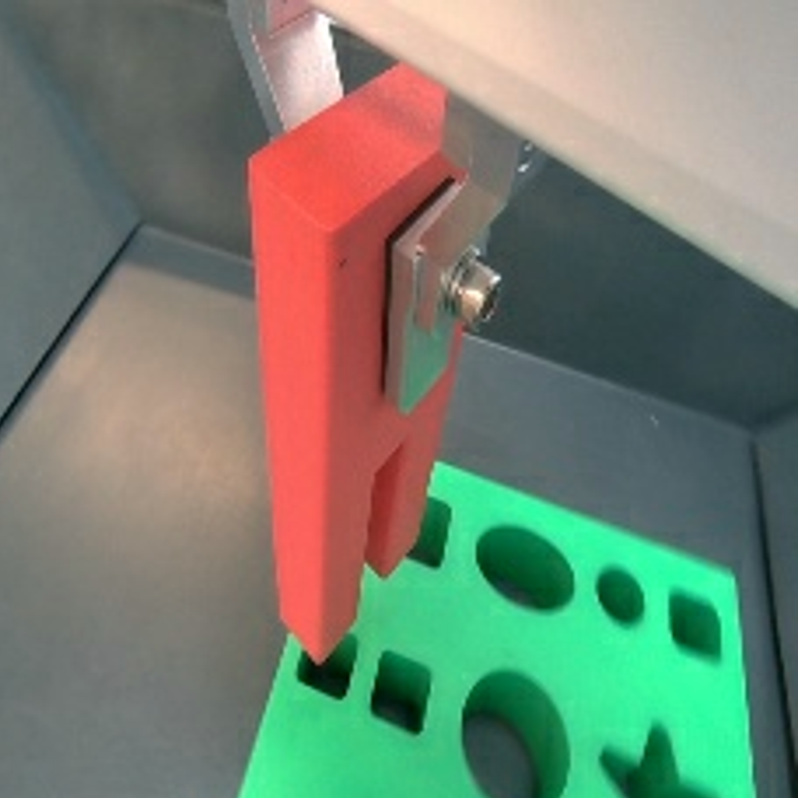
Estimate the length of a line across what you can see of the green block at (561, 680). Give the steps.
Real size ≈ 24.0 cm
Opposite edges: (278, 680), (743, 680)
Size in pixels = 743 - 278 = 465 px
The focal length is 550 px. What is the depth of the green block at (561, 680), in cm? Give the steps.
Distance = focal length · real size / size in pixels = 550 · 24.0 / 465 = 28.4 cm
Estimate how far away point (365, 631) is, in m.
0.287
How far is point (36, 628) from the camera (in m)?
0.332
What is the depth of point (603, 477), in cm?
39.8
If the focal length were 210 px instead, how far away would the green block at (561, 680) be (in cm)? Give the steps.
Distance = focal length · real size / size in pixels = 210 · 24.0 / 465 = 10.8 cm
